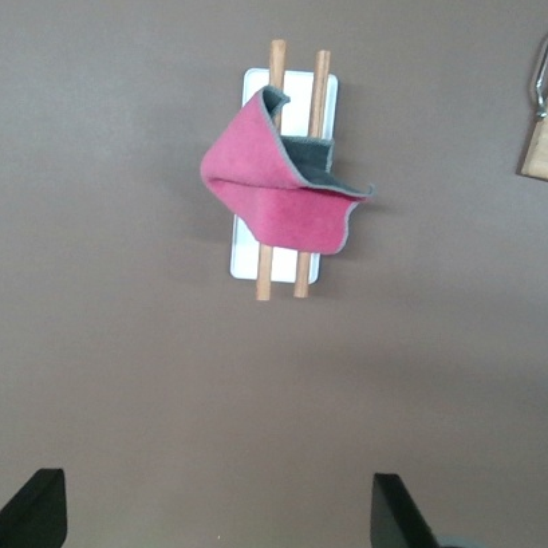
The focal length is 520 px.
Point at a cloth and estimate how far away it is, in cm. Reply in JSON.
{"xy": [274, 180], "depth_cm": 45.9}
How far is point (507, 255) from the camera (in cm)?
62.6
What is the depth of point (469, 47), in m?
0.58
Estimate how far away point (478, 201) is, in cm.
61.3
